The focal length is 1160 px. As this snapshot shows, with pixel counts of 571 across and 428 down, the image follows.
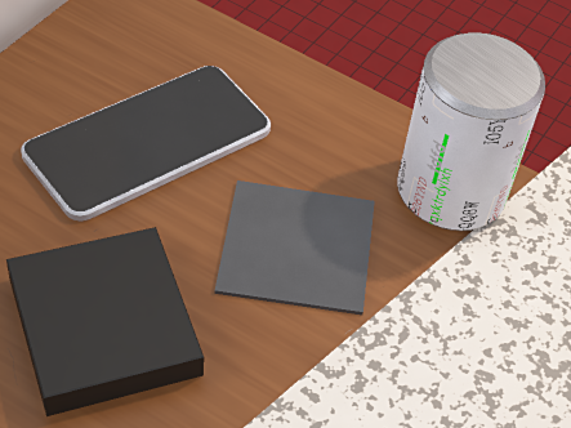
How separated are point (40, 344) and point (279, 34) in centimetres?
147.1

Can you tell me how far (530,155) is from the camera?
75.54 inches

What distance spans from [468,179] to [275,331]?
5.93 inches

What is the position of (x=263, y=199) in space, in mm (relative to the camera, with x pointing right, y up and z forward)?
(-14, 10, 751)

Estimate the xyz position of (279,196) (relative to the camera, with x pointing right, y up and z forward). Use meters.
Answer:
(-0.004, 0.011, 0.754)

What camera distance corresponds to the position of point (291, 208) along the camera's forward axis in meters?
0.748

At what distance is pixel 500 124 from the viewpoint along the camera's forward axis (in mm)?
673

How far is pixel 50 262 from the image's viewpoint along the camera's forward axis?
0.683 m

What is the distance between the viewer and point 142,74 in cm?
82.1

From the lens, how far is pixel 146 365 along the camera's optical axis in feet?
2.108

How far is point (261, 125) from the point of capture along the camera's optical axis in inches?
30.97

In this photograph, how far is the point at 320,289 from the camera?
0.708 metres

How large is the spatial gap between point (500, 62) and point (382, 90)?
130.0 cm
